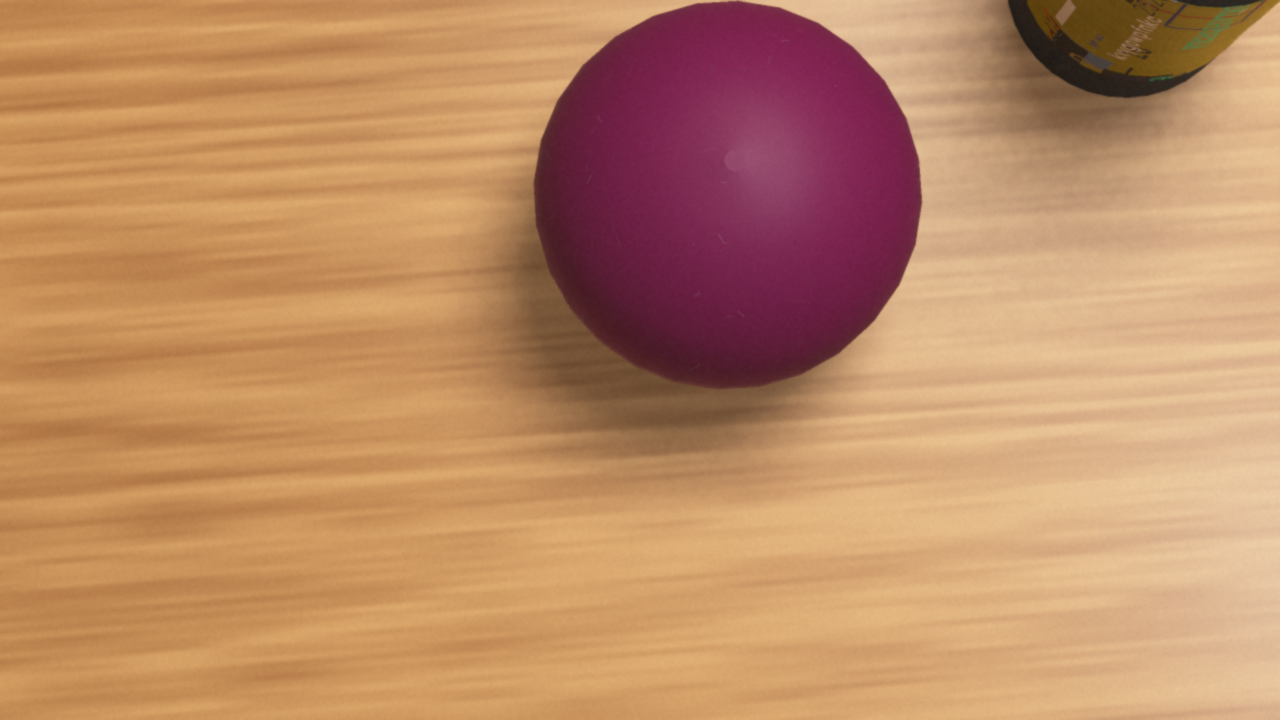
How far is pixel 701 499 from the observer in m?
0.414

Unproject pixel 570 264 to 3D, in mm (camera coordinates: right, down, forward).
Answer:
(-12, -16, 370)

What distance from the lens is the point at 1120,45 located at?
1.266 ft

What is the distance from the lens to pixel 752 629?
0.412 m

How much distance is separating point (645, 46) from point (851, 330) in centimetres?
5.8

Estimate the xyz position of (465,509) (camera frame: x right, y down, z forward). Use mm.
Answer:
(-32, 28, 414)

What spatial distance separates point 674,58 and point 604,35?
2.51 inches

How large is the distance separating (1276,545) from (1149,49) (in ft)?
0.320

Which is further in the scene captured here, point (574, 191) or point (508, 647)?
point (508, 647)

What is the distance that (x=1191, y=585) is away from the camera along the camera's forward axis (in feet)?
1.353

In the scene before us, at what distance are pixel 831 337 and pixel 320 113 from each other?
113 mm

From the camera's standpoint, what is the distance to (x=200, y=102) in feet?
1.380

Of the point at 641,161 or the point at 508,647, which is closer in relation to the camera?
the point at 641,161

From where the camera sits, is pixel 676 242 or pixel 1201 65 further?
pixel 1201 65

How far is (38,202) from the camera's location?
1.374ft

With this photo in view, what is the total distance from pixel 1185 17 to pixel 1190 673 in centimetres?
12.5

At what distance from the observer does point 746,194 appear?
0.352 metres

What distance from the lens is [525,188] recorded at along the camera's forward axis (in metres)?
0.419

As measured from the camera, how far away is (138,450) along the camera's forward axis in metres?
0.415

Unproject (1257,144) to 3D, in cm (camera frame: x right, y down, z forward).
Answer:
(11.6, -4.1, 42.0)

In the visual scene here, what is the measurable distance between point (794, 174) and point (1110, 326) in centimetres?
9.3
